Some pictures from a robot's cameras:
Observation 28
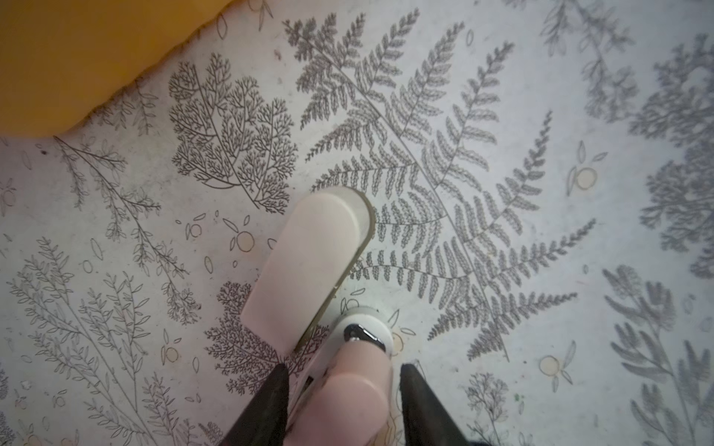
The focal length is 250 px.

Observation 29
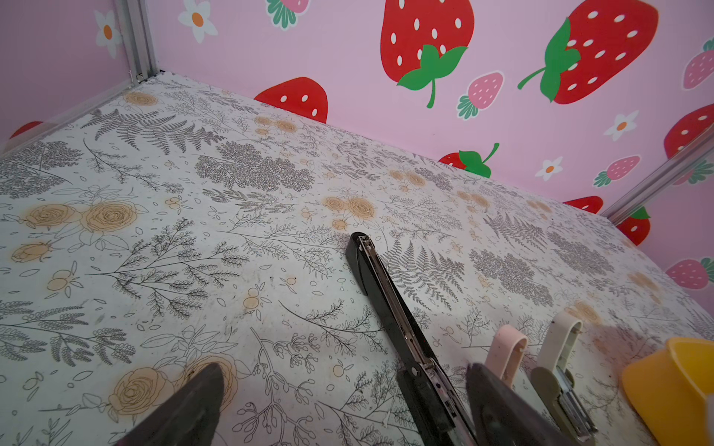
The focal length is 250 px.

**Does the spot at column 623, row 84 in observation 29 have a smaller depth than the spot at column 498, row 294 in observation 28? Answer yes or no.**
No

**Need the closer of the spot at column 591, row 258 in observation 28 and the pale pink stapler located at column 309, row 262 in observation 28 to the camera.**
The pale pink stapler located at column 309, row 262 in observation 28

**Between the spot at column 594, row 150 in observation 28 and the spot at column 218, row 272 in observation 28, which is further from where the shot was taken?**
The spot at column 218, row 272 in observation 28

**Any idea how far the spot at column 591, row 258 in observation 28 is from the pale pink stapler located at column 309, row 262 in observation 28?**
0.112 metres

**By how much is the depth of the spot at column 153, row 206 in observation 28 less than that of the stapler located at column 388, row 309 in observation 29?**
0.111 metres

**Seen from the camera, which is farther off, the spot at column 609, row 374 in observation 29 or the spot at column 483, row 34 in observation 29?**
The spot at column 483, row 34 in observation 29

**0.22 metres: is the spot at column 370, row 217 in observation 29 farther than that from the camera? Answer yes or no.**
Yes

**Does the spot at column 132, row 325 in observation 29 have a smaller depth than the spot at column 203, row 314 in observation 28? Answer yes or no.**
No

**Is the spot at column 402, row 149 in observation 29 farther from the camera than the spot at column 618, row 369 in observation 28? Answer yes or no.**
Yes

